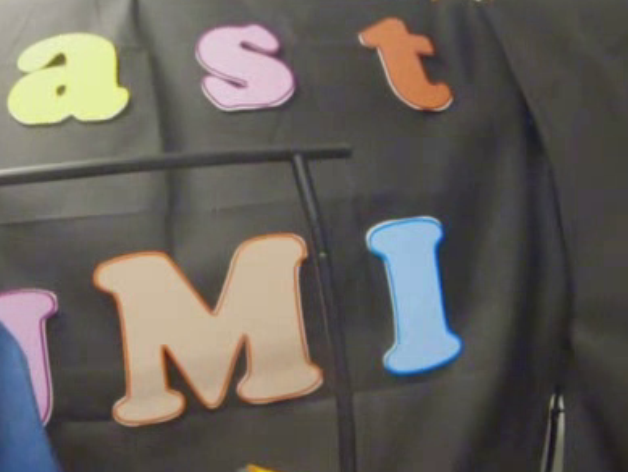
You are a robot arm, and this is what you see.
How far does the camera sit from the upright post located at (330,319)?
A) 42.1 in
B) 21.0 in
B

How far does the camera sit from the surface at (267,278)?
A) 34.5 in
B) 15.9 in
A

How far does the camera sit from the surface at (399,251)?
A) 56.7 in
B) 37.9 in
B

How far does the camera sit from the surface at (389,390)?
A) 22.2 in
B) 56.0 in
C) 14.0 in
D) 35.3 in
D

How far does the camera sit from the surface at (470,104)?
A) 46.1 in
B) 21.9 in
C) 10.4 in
A

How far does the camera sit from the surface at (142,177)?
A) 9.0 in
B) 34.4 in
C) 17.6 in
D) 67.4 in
B

